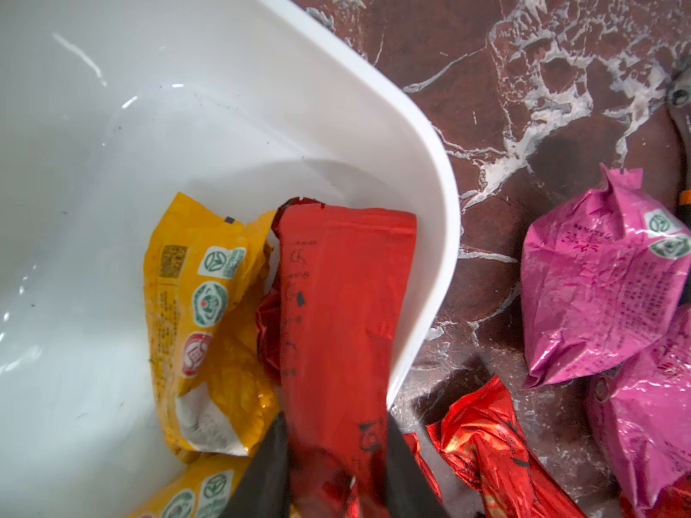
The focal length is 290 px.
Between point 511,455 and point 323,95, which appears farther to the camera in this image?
point 511,455

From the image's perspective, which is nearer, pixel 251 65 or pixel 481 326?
pixel 251 65

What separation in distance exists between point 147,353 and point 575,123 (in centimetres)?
28.2

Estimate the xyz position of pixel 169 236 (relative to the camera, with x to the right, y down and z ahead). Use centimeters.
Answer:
(-7.4, -0.9, 11.7)

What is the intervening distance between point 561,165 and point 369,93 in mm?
163

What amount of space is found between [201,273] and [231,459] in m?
0.071

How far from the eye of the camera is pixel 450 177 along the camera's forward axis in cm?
10.2

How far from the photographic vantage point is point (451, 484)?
0.603ft

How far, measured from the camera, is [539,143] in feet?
0.622

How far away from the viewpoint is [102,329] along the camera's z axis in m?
0.132

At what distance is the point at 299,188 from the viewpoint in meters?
0.151

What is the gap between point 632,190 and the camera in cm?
14.3

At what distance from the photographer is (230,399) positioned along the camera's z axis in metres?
0.107

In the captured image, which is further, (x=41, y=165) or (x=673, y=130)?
(x=673, y=130)

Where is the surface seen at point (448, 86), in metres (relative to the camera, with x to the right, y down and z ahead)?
(0.060, -0.095, 0.173)

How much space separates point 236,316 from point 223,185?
0.066 metres

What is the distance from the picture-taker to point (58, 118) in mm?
125

